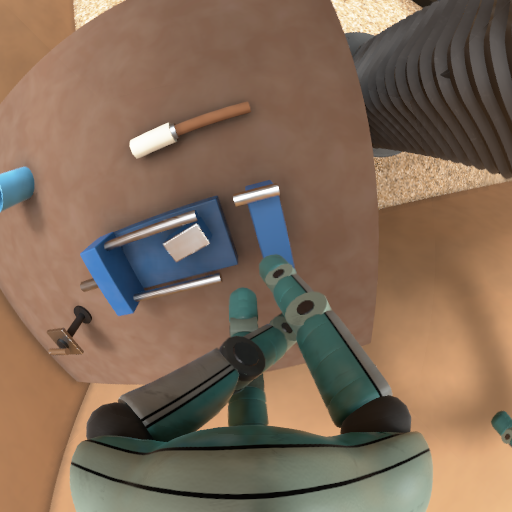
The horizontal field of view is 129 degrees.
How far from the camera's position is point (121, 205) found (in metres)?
0.265

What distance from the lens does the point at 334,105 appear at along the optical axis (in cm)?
22.2

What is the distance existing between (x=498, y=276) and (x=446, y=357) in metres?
0.424

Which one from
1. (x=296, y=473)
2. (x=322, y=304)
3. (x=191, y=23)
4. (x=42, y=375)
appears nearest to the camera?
(x=296, y=473)

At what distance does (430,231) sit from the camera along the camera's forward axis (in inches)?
31.44

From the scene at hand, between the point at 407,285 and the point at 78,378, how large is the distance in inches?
41.85

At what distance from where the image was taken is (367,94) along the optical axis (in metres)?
0.426

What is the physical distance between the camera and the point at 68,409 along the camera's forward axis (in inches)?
15.88

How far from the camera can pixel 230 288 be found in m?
0.336

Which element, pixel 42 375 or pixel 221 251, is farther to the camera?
pixel 42 375

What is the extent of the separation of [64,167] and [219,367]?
349 mm

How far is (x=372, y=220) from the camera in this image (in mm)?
296

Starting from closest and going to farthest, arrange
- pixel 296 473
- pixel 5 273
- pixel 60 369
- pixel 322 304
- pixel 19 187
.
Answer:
pixel 296 473
pixel 322 304
pixel 19 187
pixel 5 273
pixel 60 369

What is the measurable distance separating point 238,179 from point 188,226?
0.269 feet

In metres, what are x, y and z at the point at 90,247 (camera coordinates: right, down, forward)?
(-0.198, -0.010, 0.223)

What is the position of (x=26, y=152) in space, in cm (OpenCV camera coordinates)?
(-36.6, -16.5, 20.2)

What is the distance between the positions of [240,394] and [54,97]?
41.2 centimetres

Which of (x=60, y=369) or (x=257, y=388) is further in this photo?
(x=60, y=369)

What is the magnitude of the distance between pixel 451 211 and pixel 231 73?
127.3 centimetres

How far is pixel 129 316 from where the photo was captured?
356 mm

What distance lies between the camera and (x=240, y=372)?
0.227 ft

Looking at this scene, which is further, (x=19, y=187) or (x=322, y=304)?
(x=19, y=187)

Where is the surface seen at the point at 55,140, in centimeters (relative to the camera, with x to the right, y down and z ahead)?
(-28.8, -16.6, 20.6)
